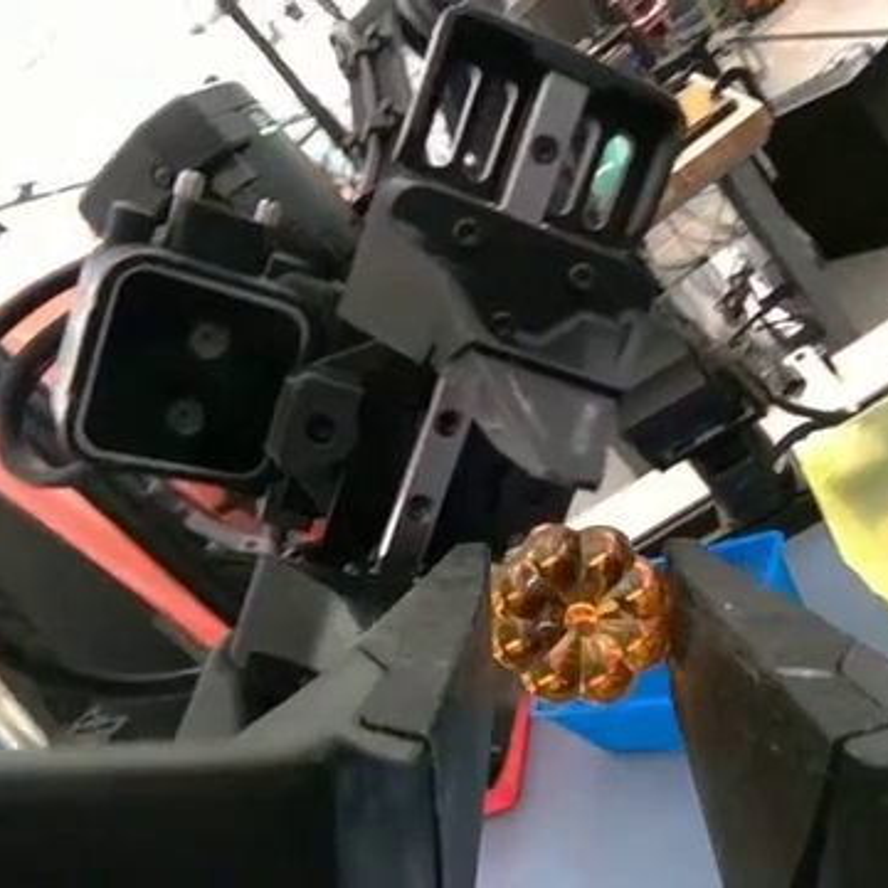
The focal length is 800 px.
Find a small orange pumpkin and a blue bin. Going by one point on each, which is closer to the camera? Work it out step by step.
Small orange pumpkin: at (578, 593), depth ≈ 10.1 cm
Blue bin: at (635, 726), depth ≈ 45.4 cm
Comparison: 10.1 < 45.4
Answer: small orange pumpkin
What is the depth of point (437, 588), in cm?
8.6
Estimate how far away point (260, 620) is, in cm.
16.3
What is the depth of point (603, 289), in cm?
15.9
